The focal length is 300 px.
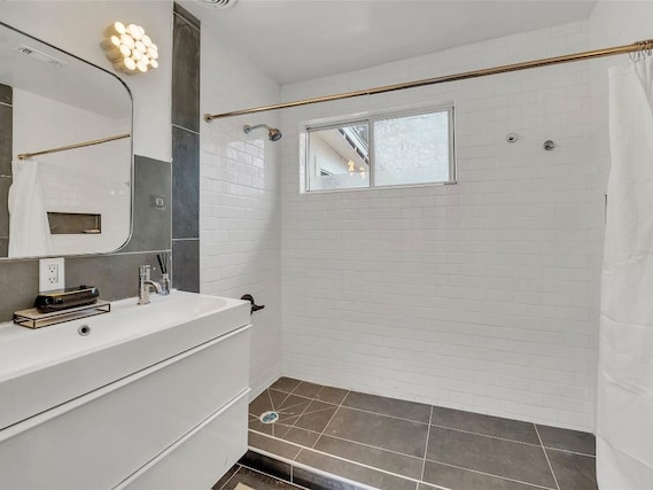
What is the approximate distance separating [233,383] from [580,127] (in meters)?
2.49

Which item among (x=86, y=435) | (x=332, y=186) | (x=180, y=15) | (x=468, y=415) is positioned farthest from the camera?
(x=332, y=186)

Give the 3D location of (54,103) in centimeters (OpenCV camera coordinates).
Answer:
(-110, -57, 125)

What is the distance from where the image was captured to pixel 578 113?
6.18 ft

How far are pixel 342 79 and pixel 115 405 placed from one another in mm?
2565

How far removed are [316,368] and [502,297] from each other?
1574 millimetres

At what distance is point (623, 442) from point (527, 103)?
1.91m

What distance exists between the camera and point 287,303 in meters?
2.72

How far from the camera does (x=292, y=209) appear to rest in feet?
8.77

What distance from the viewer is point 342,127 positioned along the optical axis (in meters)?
2.67

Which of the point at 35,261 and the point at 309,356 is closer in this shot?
the point at 35,261

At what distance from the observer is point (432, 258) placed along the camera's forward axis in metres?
2.24

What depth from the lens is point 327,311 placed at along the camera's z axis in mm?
2575

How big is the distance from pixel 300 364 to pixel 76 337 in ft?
5.93

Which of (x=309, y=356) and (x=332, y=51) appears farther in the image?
(x=309, y=356)

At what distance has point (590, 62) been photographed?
72.8 inches

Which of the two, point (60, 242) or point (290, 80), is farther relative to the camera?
point (290, 80)

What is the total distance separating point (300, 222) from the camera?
2646mm

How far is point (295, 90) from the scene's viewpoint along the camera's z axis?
106 inches

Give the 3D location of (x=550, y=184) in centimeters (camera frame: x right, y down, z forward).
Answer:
(146, -40, 195)

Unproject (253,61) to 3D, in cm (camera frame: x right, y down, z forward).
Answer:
(-56, -141, 235)

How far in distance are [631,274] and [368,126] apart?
6.48 feet

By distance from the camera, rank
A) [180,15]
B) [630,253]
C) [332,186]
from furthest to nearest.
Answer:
[332,186] → [180,15] → [630,253]
